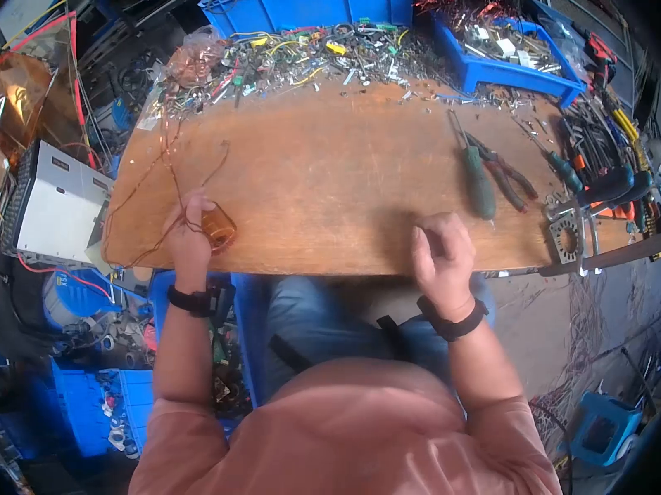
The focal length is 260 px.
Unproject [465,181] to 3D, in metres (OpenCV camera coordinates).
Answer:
(0.205, -0.097, 0.336)

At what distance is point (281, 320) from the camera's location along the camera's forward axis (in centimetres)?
54.4

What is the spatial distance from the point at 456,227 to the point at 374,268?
0.415 ft

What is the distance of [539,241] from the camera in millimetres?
302

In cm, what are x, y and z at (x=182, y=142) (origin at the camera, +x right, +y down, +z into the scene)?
(-31.2, -22.3, 44.1)

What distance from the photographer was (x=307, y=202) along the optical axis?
0.370 m

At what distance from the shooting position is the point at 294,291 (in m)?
0.596

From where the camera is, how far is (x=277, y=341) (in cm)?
49.2

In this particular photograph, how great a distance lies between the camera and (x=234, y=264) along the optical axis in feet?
1.212

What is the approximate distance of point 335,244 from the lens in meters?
0.351

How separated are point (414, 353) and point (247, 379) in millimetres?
498

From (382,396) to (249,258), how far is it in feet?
0.881

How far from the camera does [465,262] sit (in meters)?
0.251

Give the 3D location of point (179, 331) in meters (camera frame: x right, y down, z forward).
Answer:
(-0.198, 0.113, 0.282)

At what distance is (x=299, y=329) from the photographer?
1.673ft

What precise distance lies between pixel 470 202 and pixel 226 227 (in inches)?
13.82
